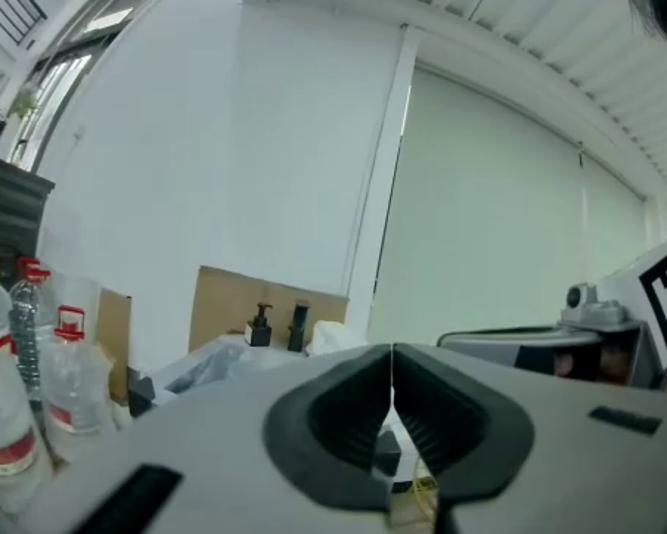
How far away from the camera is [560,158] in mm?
1056

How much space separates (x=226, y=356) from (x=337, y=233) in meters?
0.582

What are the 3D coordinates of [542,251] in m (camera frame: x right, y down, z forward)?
(1.368, -0.062, 1.065)

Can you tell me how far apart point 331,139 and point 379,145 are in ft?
0.724

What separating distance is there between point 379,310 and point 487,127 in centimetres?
138.4

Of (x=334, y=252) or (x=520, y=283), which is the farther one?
(x=520, y=283)

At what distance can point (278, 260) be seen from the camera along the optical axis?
89.2 cm

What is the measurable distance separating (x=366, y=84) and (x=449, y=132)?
0.581 m

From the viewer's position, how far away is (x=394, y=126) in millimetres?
869

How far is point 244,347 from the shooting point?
2.340 feet

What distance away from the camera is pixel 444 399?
66 mm

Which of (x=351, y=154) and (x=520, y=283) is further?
(x=520, y=283)

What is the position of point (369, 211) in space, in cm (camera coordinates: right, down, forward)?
(14.1, -22.2, 86.5)

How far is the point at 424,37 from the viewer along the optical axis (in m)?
0.898

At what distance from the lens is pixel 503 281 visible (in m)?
1.067

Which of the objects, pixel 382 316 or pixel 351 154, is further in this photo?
pixel 382 316

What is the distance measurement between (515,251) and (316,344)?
4.110 feet

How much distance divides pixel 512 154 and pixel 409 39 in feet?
3.415

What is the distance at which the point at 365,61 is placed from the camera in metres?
0.905

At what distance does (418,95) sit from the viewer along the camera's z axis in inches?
41.92

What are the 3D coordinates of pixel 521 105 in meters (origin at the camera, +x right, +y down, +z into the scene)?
(1.373, -1.225, 1.015)
